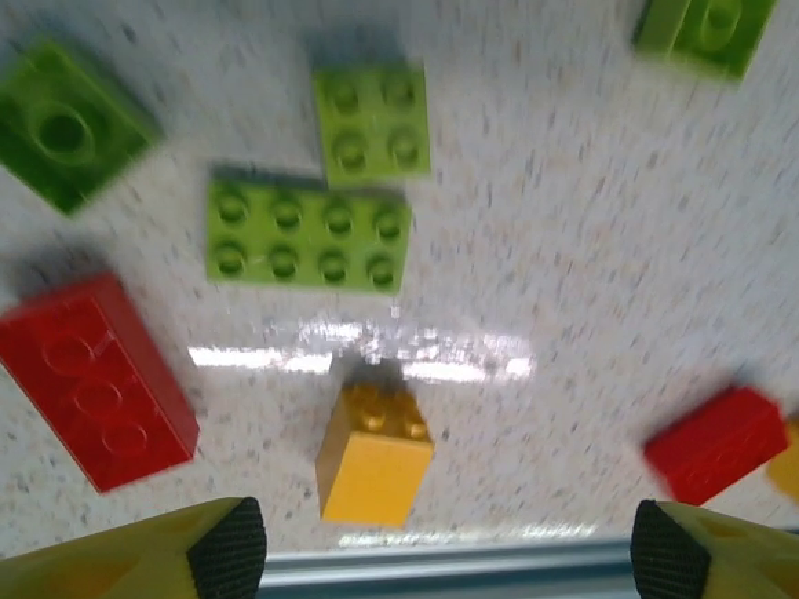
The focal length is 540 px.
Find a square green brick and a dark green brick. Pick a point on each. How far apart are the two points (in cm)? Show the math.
Square green brick: at (371, 121), depth ≈ 15.3 cm
Dark green brick: at (62, 127), depth ≈ 13.4 cm
Difference across the image ≈ 7.6 cm
Depth difference = 15.3 - 13.4 = 1.9 cm
Total distance = sqrt(difference across the image^2 + depth difference^2) = sqrt(7.6^2 + 1.9^2) = 7.8 cm
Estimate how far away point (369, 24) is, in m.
0.16
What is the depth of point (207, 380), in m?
0.19
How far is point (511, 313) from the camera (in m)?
0.21
